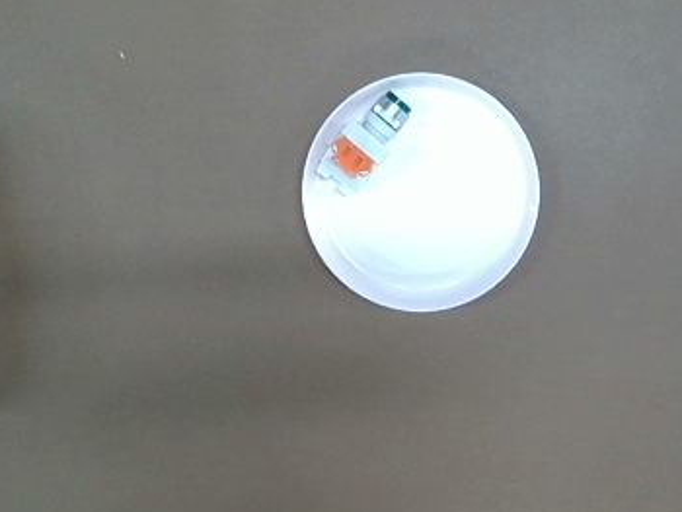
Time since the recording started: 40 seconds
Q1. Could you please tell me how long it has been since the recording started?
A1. It has been 40 seconds since the recording started.

Q2. Distance between the white plate @ (466, 240) and point (283, 158) please
A2. Somewhere around 15.9 cm.

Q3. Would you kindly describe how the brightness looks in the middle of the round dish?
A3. Very bright and overexposed

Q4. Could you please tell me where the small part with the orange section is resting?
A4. On the white plate

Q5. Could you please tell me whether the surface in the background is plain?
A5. Yes, it is plain

Q6. Where along the depth axis is the white plate @ (466, 240), counting from the camera?
A6. Approximately 59.6 cm.

